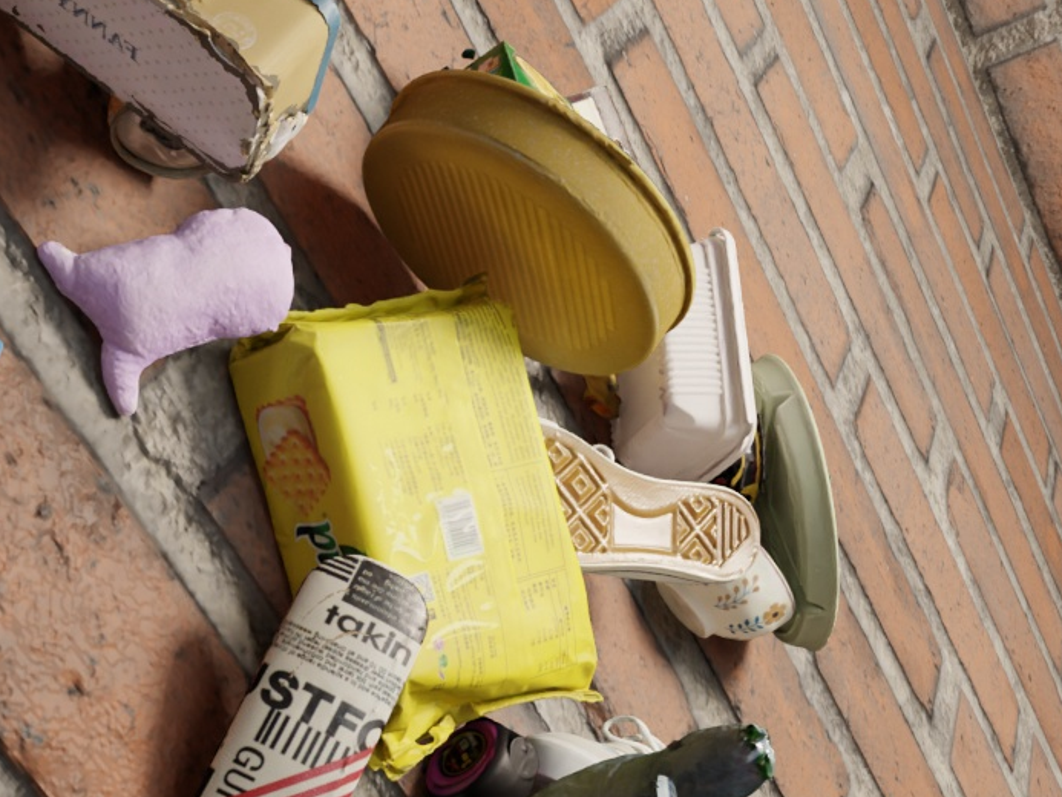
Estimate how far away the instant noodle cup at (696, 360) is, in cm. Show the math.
Endpoints: (714, 229), (712, 480)
Physical size: about 18.1 cm
Size in pixels = sqrt((714 - 712)^2 + (480 - 229)^2) = 251 px
Focal length: about 1410 px
Distance from the camera = focal length * physical size / size in pixels = 1410 * 18.1 / 251 = 101.7 cm
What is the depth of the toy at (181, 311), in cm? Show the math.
Endpoints: (94, 326), (279, 232)
Physical size: about 9.6 cm
Size in pixels = sqrt((279 - 94)^2 + (326 - 232)^2) = 208 px
Distance from the camera = focal length * physical size / size in pixels = 1410 * 9.6 / 208 = 65.1 cm
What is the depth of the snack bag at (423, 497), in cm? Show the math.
Endpoints: (292, 312), (420, 763)
Physical size: about 24.4 cm
Size in pixels = sqrt((420 - 292)^2 + (763 - 312)^2) = 469 px
Distance from the camera = focal length * physical size / size in pixels = 1410 * 24.4 / 469 = 73.4 cm
